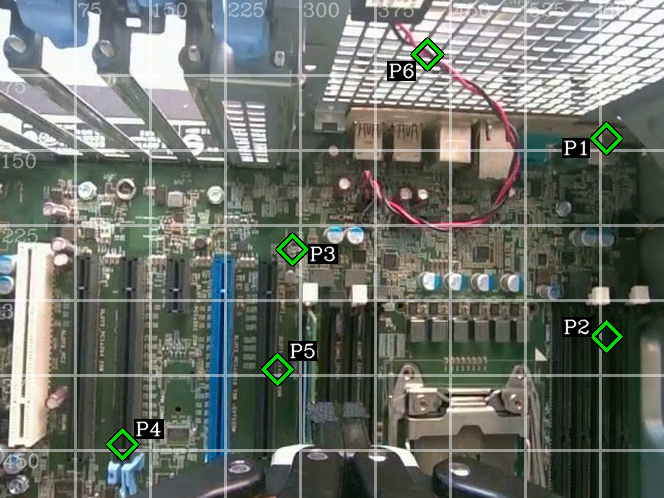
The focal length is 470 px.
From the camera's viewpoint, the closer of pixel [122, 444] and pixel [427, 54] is pixel [427, 54].
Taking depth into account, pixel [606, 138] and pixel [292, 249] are 154 millimetres apart.
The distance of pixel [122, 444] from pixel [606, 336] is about 236 millimetres.
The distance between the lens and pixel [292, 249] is 223 millimetres.
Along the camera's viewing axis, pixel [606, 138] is 219 millimetres out.
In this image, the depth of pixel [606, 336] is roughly 237 millimetres.
